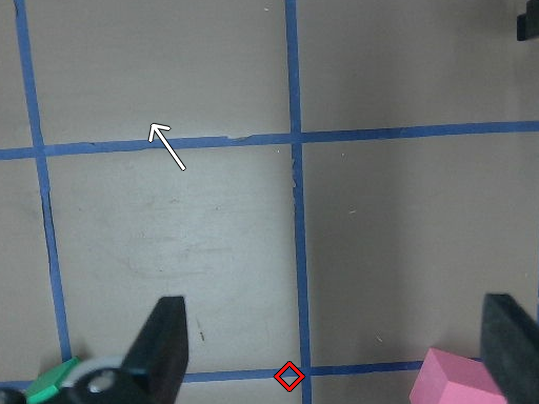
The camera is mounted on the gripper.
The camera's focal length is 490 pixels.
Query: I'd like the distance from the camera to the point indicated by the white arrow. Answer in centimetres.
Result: Around 45.8 centimetres
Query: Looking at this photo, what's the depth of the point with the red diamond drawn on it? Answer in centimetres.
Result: Around 50.5 centimetres
